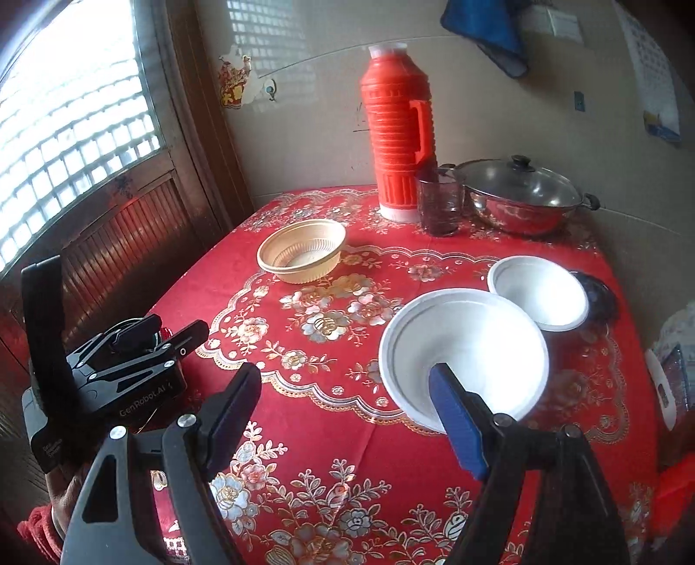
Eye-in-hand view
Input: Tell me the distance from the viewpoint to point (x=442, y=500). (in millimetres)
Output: 159 millimetres
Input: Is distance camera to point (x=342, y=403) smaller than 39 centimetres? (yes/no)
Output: yes
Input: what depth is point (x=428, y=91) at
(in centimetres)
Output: 34.0 centimetres
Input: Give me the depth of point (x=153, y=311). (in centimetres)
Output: 44.3 centimetres
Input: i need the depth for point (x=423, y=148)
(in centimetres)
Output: 36.9 centimetres
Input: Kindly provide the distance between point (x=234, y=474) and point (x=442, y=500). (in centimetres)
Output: 19.2 centimetres
